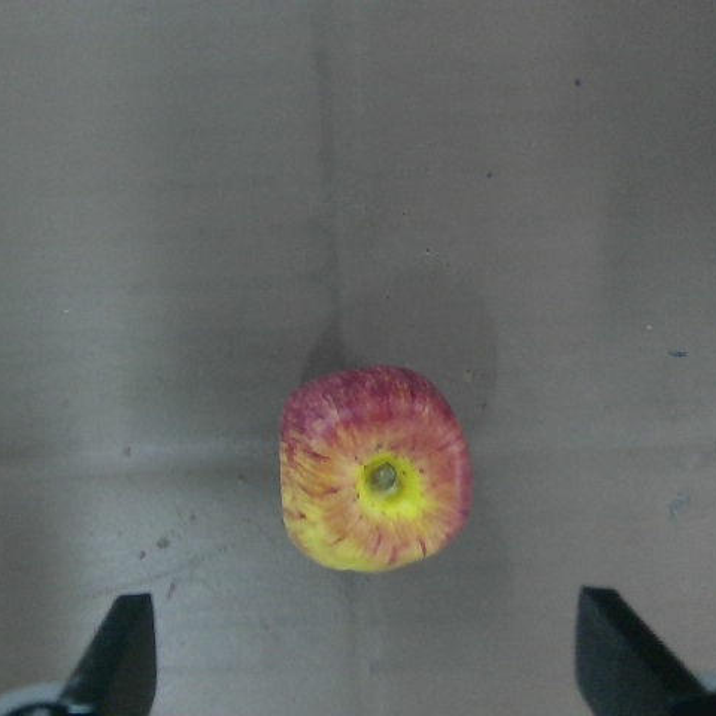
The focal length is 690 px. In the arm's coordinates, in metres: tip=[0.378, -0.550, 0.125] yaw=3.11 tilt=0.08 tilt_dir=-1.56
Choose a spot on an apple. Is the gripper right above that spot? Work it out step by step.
Apple: at (375, 454)
Where the gripper would land: (351, 540)
Gap right in the picture ≈ 0.008 m
Gap up in the picture ≈ 0.027 m
Picture right, in the arm's axes = (cos(yaw), sin(yaw)) = (cos(3.11), sin(3.11)) = (-1.000, 0.032)
Picture up, in the arm's axes = (-sin(yaw), cos(yaw)) = (-0.032, -1.000)
Move = gap right × picture right + gap up × picture up = 0.008 × (-1.000, 0.032) + 0.027 × (-0.032, -1.000) = (-0.009, -0.027) m
Goal = tip + move = (0.378, -0.550) + (-0.009, -0.027) = (0.369, -0.577) m
Distance to move = √((-0.009)² + (-0.027)²) = 0.028 m
Lined up (within 0.02 m)? 0.028 ≥ 0.02, so no
